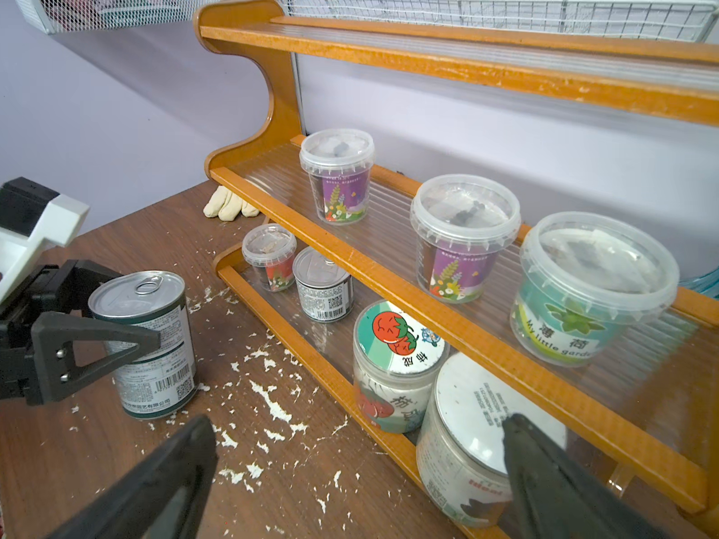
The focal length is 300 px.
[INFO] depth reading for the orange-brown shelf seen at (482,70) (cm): 15
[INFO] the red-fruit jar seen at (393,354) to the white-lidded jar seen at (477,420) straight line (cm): 7
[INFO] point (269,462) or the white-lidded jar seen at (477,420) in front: white-lidded jar seen at (477,420)
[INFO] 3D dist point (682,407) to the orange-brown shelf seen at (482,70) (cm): 20
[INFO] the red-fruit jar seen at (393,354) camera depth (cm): 25
